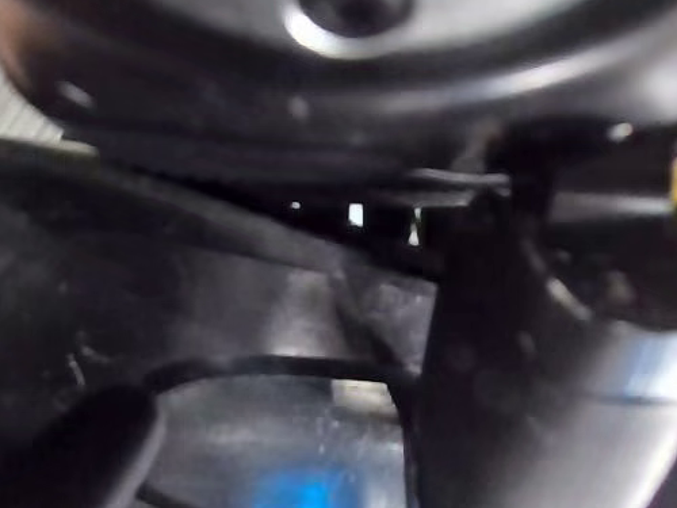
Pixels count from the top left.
The camera sees point (157, 493) at a depth of 9.7 cm.
Point (592, 152) has a depth from the camera of 4.8 cm.
Of point (524, 12) and point (245, 465), the one in front from the camera's view is point (524, 12).
The depth of point (45, 57) is 5.0 cm.
Measured from the camera, point (554, 447) is 4.6 cm away.
